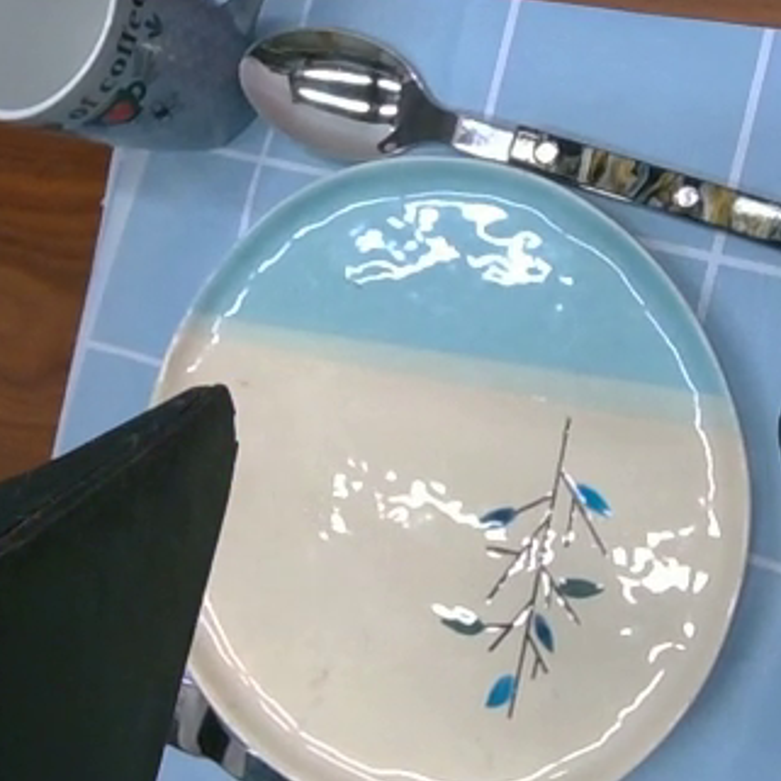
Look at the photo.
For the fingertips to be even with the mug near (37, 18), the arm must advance 17.5 cm.
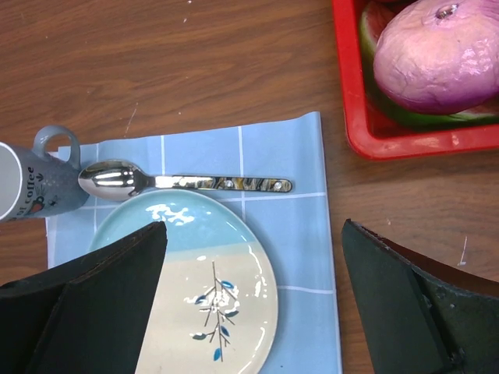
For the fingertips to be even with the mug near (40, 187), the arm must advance 9.0 cm.
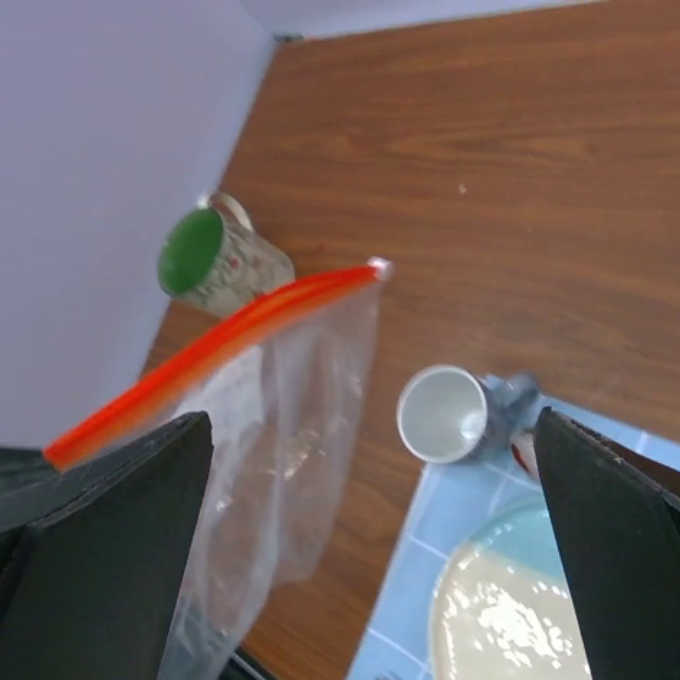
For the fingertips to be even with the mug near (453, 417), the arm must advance 15.4 cm.
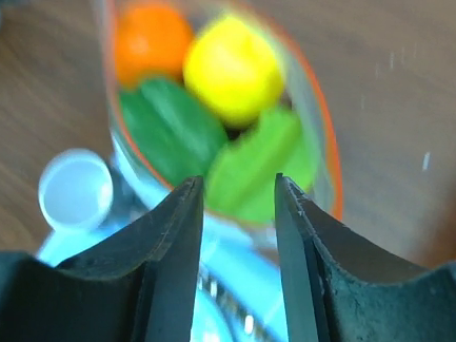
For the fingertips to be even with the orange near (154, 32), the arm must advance 17.8 cm.
